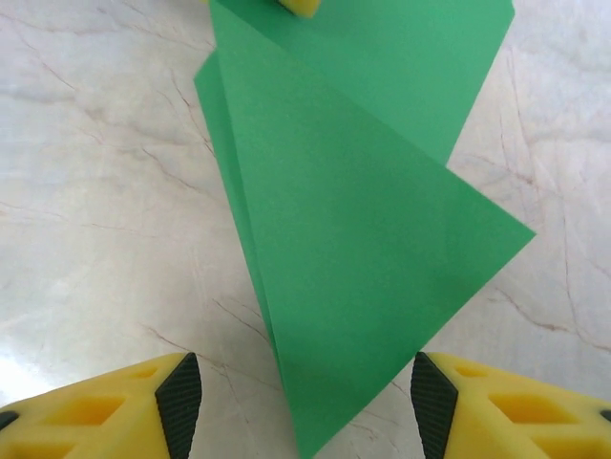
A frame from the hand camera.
### Compute the distance between the fingertips and the shared green paper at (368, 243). [centimetres] Format: JSON
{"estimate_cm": 4.8}

